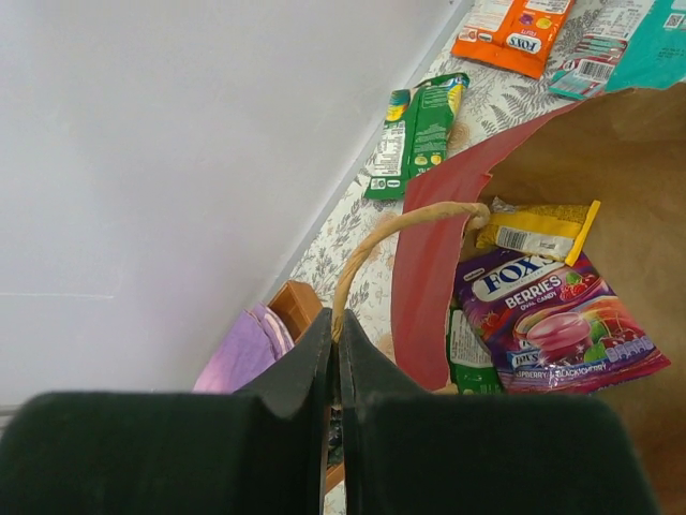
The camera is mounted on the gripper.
[INFO] the green packet located at (420, 115) estimated length (inches): 6.5
[INFO] camera depth of the green packet located at (420, 115) (inches): 21.3
[INFO] the yellow packet located at (551, 231) depth from viewpoint (inches): 16.3
